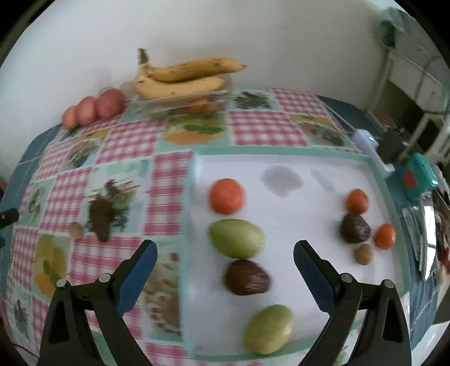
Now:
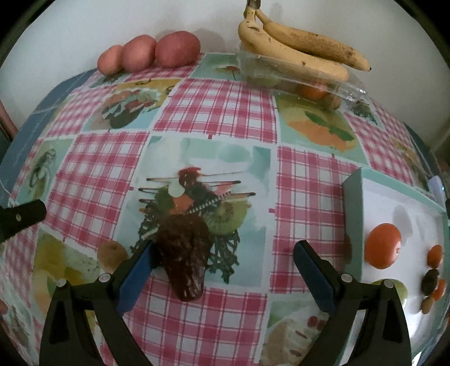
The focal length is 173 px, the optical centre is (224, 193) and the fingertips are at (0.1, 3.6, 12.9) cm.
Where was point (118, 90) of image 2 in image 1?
[77, 141]
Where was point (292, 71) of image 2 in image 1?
[171, 101]
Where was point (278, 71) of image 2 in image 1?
[164, 104]
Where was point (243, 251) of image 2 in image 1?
[131, 215]
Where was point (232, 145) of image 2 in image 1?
[129, 163]
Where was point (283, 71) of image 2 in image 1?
[167, 103]
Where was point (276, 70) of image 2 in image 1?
[163, 104]
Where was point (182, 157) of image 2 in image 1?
[108, 175]
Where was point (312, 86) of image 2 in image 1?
[190, 105]
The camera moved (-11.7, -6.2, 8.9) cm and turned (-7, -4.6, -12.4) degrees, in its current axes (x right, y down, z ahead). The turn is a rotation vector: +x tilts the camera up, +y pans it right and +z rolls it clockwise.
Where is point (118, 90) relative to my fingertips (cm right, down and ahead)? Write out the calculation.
Same point in image 1: (77, 141)
Lens distortion: too large to triangulate
Estimated depth ≈ 19.8 cm
Right of the camera ≈ -16.6 cm
Down from the camera ≈ -16.2 cm
Offset = (right, down, depth) - fingertips = (-16.6, -16.2, 19.8) - (0.1, 3.6, 12.9) = (-16.7, -19.8, 6.9) cm
If I closed now, would that point be between the fingertips? no
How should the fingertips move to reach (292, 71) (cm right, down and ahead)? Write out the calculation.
Same point in image 1: (171, 101)
Lens distortion: too large to triangulate
Estimated depth ≈ 15.0 cm
Right of the camera ≈ 7.9 cm
Down from the camera ≈ -13.9 cm
Offset = (right, down, depth) - fingertips = (7.9, -13.9, 15.0) - (0.1, 3.6, 12.9) = (7.8, -17.5, 2.1) cm
If I closed now, would that point be between the fingertips? no
